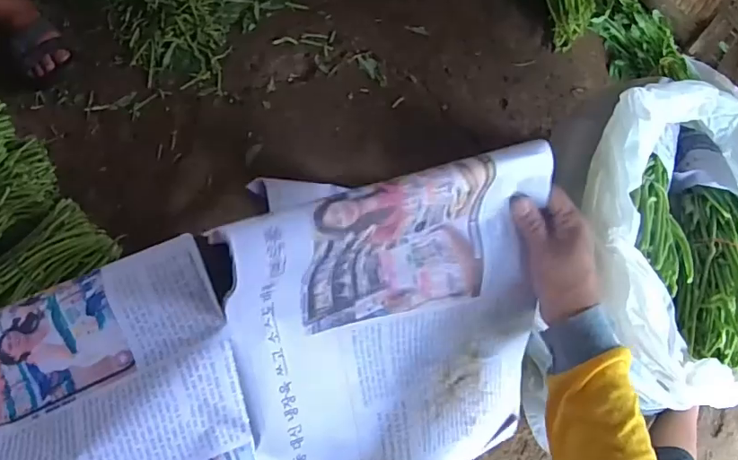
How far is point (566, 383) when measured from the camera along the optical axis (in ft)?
1.332

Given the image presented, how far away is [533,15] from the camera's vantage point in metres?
1.087

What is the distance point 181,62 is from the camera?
2.979 feet

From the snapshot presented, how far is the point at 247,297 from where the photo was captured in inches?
14.23

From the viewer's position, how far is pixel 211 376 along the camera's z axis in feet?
1.163

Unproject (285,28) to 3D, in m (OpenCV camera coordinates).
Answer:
(-0.138, -0.375, 0.969)

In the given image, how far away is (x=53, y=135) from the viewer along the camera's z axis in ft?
2.668

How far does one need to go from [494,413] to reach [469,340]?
9.0 centimetres

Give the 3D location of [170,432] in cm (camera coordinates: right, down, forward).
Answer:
(-12.9, 13.7, 33.4)

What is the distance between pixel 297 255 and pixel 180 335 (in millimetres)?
104

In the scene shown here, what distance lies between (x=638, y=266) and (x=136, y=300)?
1.438 ft

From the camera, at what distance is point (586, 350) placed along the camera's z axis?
0.403 metres

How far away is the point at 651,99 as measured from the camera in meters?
0.604

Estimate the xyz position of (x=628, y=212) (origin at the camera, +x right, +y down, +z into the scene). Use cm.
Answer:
(24.3, -1.9, 47.1)

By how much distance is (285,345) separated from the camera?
387mm

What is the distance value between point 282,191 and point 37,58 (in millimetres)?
499

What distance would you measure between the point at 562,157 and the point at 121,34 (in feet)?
2.606
